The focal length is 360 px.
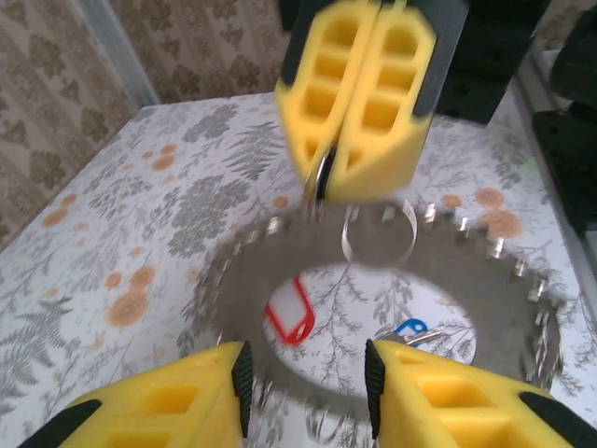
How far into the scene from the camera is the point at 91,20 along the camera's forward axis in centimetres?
69.6

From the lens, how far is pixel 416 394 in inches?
2.51

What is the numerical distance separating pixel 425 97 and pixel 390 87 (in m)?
0.014

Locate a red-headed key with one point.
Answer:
(291, 313)

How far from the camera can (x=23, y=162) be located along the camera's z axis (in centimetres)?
58.8

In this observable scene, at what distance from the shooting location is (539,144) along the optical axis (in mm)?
433

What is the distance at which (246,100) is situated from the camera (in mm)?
695

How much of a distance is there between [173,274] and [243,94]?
0.499 meters

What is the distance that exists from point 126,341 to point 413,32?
0.374 m

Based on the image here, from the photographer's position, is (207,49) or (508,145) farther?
(207,49)

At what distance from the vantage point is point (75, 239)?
50.3cm

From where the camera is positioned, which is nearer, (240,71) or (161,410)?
(161,410)

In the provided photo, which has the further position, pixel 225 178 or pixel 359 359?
pixel 225 178

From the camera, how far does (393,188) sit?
12.6 cm

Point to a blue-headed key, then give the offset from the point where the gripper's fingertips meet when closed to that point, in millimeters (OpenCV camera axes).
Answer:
[410, 329], offset (91, 55, 215)

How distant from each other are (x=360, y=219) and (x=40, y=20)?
76.8cm

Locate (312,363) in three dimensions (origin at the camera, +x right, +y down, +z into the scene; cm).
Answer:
(0.9, 11.8, 30.7)

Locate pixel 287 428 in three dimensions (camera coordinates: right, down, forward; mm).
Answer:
(-11, 155, 275)

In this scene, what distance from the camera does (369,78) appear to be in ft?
0.363
